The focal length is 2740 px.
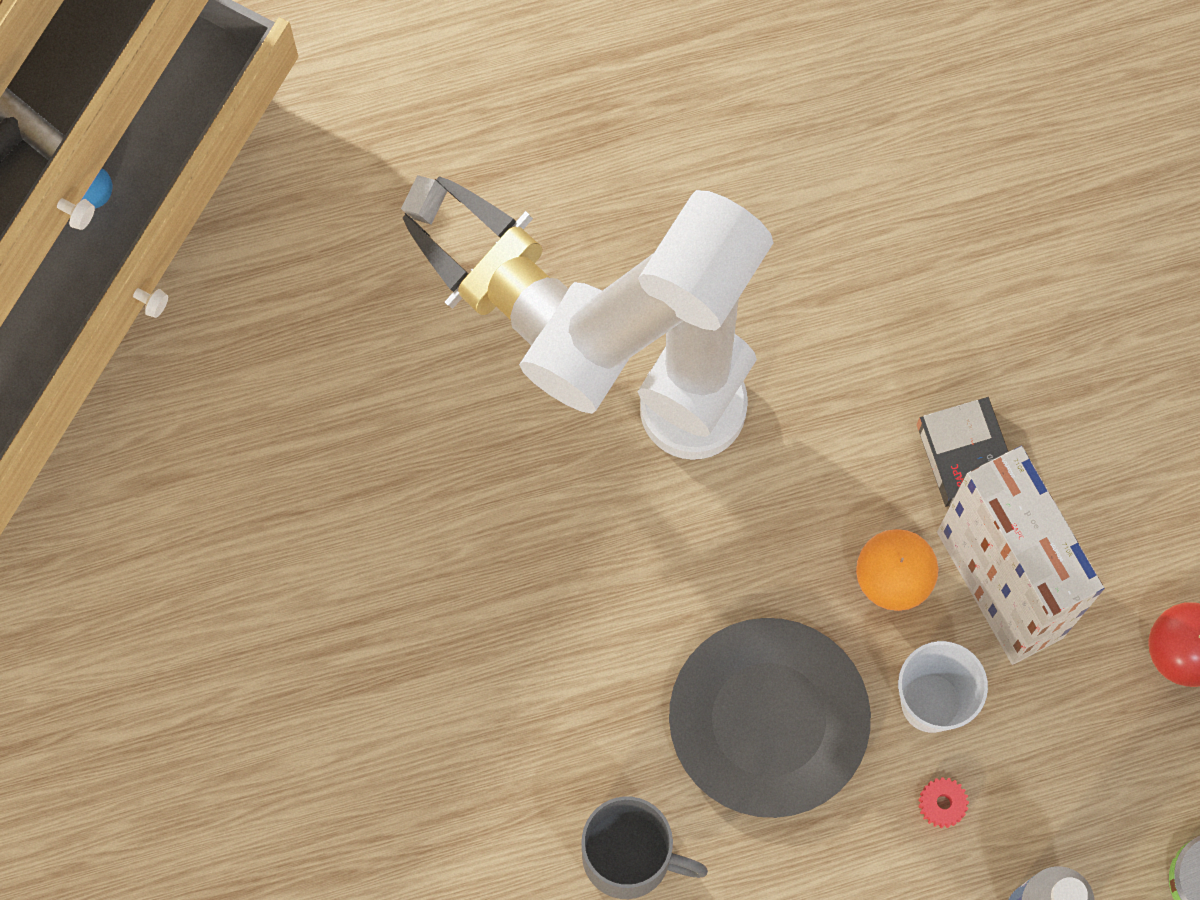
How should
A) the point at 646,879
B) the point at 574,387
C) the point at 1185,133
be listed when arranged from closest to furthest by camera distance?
the point at 574,387
the point at 646,879
the point at 1185,133

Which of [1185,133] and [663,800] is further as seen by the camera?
[1185,133]

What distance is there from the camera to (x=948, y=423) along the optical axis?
8.773 feet

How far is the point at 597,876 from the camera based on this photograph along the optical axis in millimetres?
2490

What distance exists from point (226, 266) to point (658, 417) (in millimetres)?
464

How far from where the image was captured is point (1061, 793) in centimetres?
260.7

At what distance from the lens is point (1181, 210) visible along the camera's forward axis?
2.764m

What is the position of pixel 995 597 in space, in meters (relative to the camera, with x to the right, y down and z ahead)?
(0.372, 0.139, 2.575)

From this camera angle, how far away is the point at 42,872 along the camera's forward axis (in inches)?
101.77

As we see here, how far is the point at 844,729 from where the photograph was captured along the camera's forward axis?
2612 mm

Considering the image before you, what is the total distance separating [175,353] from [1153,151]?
100.8 centimetres

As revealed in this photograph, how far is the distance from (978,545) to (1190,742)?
11.71 inches

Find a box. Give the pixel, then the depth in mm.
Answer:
[1018,555], 2436 mm

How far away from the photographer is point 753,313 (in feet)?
8.970

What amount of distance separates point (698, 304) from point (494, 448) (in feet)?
1.619

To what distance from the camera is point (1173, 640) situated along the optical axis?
2.578 meters

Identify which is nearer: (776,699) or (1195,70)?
(776,699)

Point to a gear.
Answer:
(947,792)

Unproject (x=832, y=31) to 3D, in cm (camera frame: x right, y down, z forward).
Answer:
(23.9, -43.0, 281.5)
